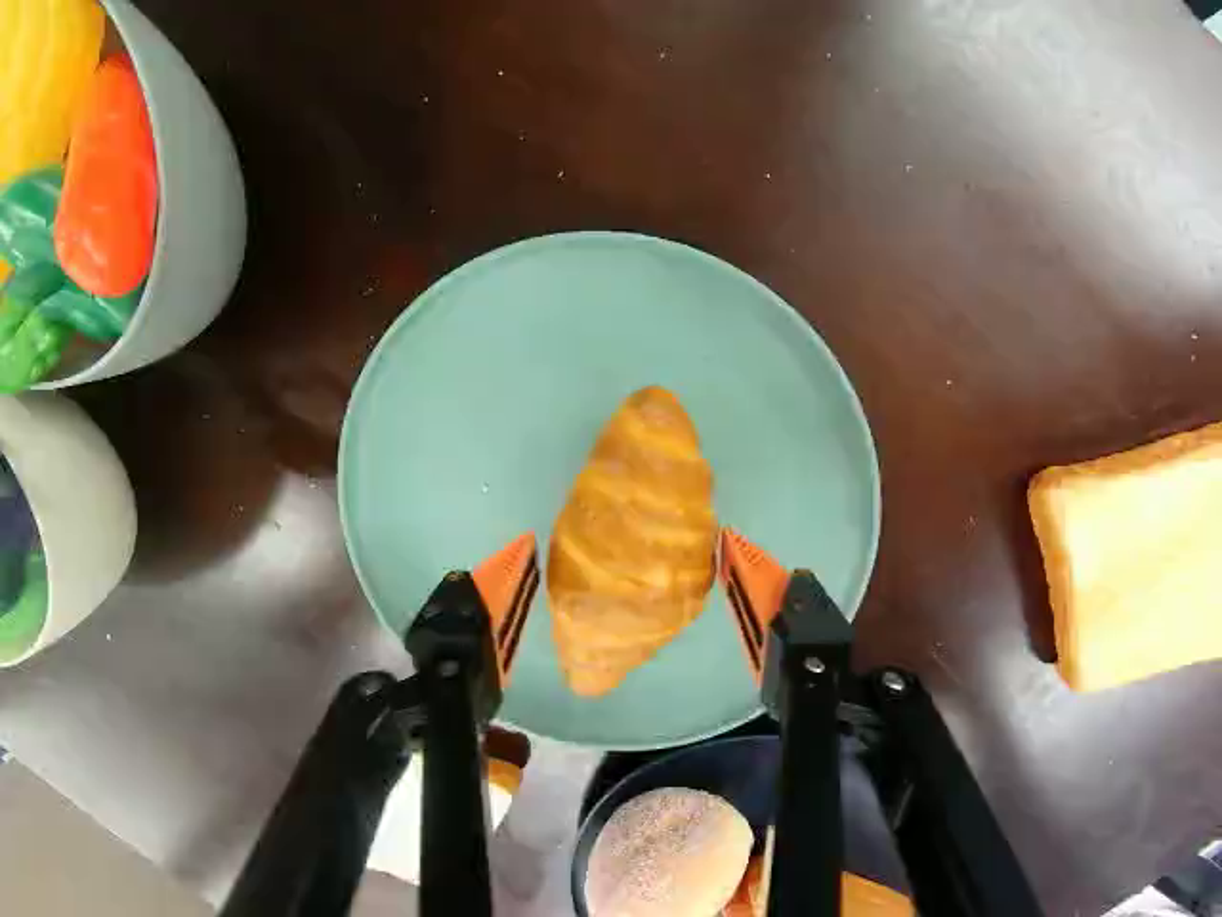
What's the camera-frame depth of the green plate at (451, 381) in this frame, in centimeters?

20.7

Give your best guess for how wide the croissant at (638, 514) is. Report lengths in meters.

0.061

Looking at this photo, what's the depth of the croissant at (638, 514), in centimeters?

16.2

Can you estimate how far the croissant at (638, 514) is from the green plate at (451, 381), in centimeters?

11.1

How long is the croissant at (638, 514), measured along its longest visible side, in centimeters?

12.3

